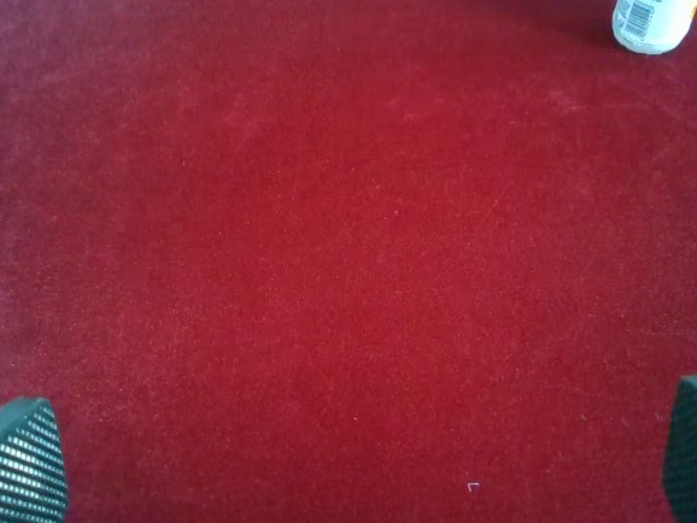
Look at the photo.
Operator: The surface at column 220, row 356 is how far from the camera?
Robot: approximately 0.393 metres
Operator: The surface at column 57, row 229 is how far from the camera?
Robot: approximately 0.444 metres
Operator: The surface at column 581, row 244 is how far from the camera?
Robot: approximately 0.424 metres
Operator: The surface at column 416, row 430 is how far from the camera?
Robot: approximately 0.366 metres
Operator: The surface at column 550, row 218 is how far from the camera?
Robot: approximately 0.435 metres
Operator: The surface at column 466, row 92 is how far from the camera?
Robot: approximately 0.496 metres
